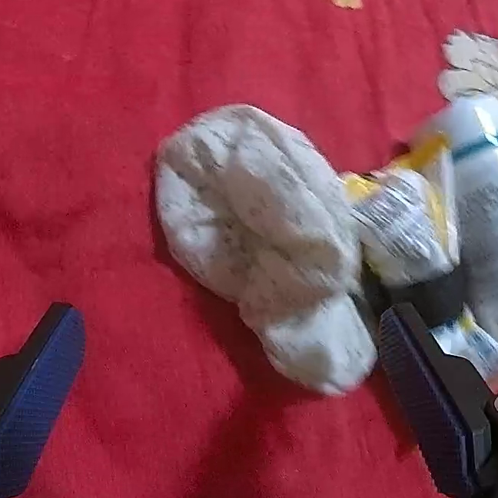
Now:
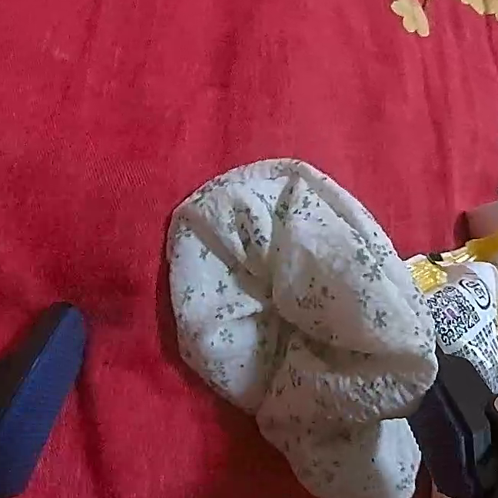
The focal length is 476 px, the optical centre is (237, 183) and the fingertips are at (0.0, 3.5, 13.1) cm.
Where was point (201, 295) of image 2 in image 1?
[178, 206]
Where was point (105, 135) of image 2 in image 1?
[102, 103]
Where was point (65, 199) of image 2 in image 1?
[76, 148]
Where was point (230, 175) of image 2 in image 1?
[194, 120]
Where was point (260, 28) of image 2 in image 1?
[210, 19]
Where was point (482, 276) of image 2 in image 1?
[408, 180]
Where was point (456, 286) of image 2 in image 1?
[386, 189]
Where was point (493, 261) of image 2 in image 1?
[417, 169]
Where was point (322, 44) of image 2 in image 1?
[262, 24]
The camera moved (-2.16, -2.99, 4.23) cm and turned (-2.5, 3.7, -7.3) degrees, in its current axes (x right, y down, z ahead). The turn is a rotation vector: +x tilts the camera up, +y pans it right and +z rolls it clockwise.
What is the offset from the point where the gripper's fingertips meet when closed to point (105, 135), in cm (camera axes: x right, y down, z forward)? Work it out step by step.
Same point in image 1: (102, 103)
Lens distortion: small
With the camera's turn undone = (102, 103) rotated by (2.5, -3.7, 7.3) degrees = (80, 61)
Parallax in y = 61 − 135 = -74 px
Pixels from centre = 61 − 183 = -122 px
Depth = (focal length × move down − pixels from centre × move ahead) ÷ parallax = (476 × (-2.99) − (-122) × 4.23) ÷ (-74) = (-1423.24 − (-516.06)) ÷ (-74) = -907.18 ÷ (-74) = 12.3 cm
Right of the camera = (x − centre x) × depth ÷ focal length = (105 − 237) × 12.3 ÷ 476 = -3.4 cm
Down from the camera = (y − centre y) × depth ÷ focal length = (135 − 183) × 12.3 ÷ 476 = -1.2 cm
From the fingertips = (right, down, depth) − fingertips = (-3.4, -1.2, 12.3) − (0.0, 3.5, 13.1) = (-3.4, -4.7, -0.8) cm
Would closing now pinch that exact spot? no
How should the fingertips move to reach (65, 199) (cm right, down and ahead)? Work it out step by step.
Same point in image 1: (76, 148)
Lens distortion: small
With the camera's turn undone = (76, 148) rotated by (2.5, -3.7, 7.3) degrees = (47, 103)
Parallax in y = 103 − 199 = -96 px
Pixels from centre = 103 − 183 = -80 px
Depth = (focal length × move down − pixels from centre × move ahead) ÷ parallax = (476 × (-2.99) − (-80) × 4.23) ÷ (-96) = (-1423.24 − (-338.4)) ÷ (-96) = -1084.84 ÷ (-96) = 11.3 cm
Right of the camera ≈ -4.2 cm
Down from the camera ≈ 0.4 cm
From the fingertips = (right, down, depth) − fingertips = (-4.2, 0.4, 11.3) − (0.0, 3.5, 13.1) = (-4.2, -3.1, -1.8) cm
Would closing now pinch that exact spot? no
